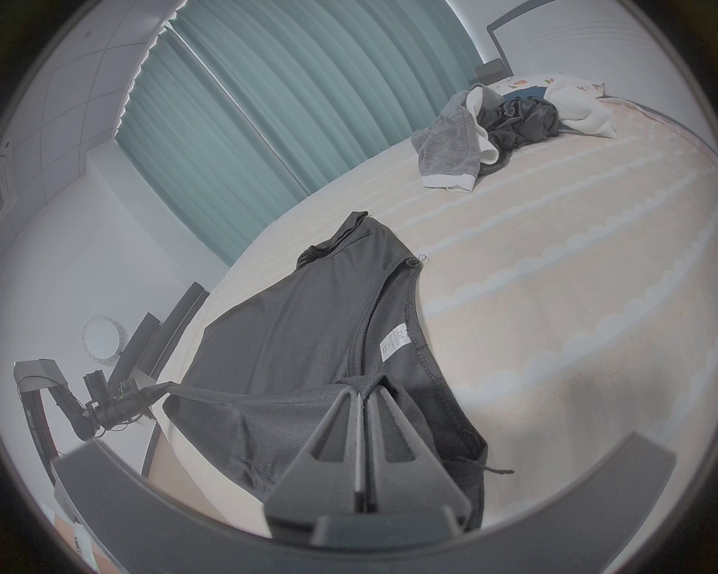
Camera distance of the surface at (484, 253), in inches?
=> 6.4 inches.
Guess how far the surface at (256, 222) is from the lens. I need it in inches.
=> 73.7 inches.
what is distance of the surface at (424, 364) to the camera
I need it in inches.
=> 5.0 inches.
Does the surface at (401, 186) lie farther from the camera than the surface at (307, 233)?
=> Nope.
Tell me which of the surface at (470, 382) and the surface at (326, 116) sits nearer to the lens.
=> The surface at (470, 382).
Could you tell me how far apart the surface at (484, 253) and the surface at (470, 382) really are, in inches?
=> 4.7 inches.
